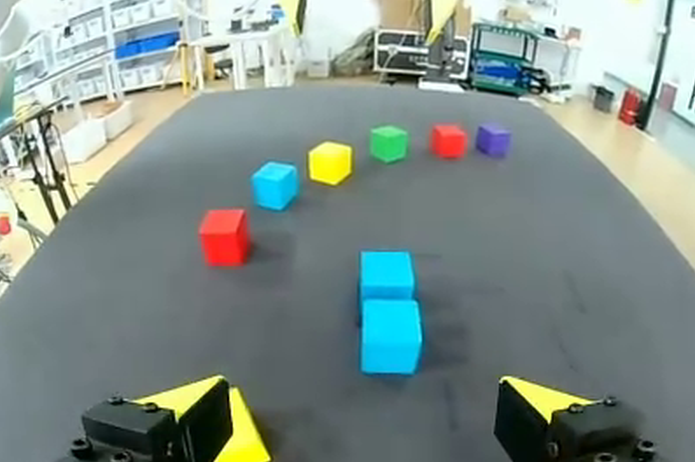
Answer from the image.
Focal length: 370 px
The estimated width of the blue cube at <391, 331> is 0.029 metres.
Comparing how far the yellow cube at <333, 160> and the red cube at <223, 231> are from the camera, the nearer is the red cube.
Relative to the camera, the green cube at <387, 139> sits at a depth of 0.386 metres.
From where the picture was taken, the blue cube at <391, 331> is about 0.185 metres away.
